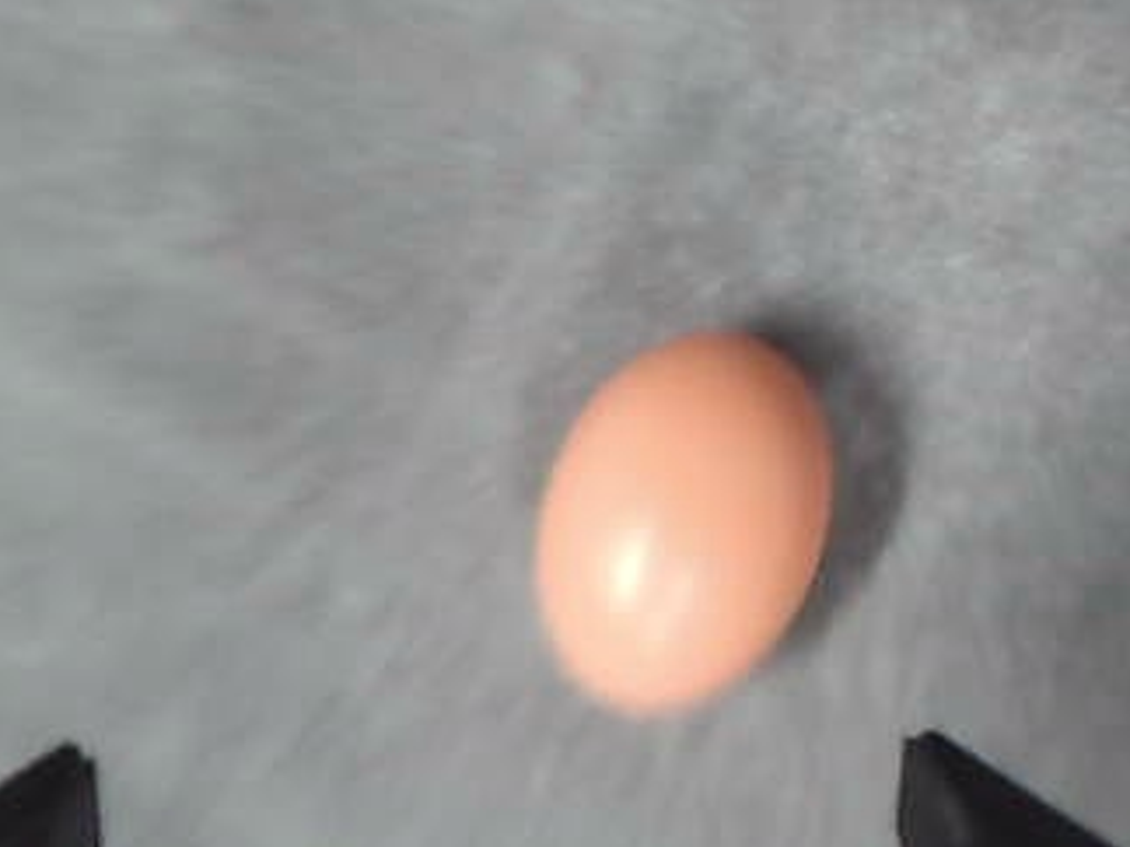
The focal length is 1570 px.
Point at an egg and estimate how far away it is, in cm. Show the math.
Location: (680, 526)
Edges: (595, 699), (772, 345)
Apparent size = √((772 - 595)² + (699 - 345)²) = 396 px
True size ≈ 6.1 cm
Distance from the camera = focal length × true size / apparent size = 1570 × 6.1 / 396 = 24.2 cm
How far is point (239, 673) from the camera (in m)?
0.288
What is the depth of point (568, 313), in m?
0.283
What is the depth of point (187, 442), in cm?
30.3
